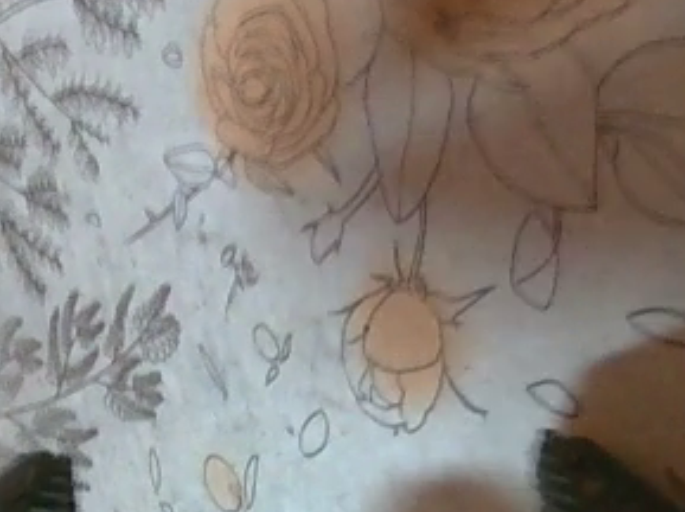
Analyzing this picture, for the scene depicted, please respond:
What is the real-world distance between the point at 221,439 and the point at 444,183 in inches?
2.41

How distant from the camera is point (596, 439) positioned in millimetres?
97

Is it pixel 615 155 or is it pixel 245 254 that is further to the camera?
pixel 245 254

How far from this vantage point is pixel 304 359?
126 millimetres

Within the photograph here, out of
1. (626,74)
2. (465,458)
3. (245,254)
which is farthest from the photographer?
(245,254)

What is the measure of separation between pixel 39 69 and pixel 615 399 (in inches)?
4.49

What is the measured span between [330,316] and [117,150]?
0.051 metres

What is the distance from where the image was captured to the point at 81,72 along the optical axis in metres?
0.150

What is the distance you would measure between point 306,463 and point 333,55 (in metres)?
0.056

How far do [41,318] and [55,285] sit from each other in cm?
1.0

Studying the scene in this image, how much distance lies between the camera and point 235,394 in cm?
13.8

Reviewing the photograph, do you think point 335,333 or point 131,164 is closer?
point 335,333

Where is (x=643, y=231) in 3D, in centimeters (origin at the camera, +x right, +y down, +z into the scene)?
(2.8, -0.2, 8.8)

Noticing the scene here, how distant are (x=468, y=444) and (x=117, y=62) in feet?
0.260

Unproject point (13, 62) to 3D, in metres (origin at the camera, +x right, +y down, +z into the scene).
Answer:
(-0.061, -0.036, 0.166)

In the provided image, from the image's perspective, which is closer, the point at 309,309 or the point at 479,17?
the point at 479,17

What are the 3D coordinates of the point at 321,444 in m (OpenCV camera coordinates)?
(-0.003, 0.025, 0.127)

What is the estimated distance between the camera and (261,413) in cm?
13.4

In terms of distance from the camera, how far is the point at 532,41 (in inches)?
3.61

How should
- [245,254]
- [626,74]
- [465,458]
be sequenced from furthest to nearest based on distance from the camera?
1. [245,254]
2. [465,458]
3. [626,74]

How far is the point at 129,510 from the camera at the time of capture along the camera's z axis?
16.7 cm

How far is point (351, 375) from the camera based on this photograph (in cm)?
12.0

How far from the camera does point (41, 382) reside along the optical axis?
18.2cm
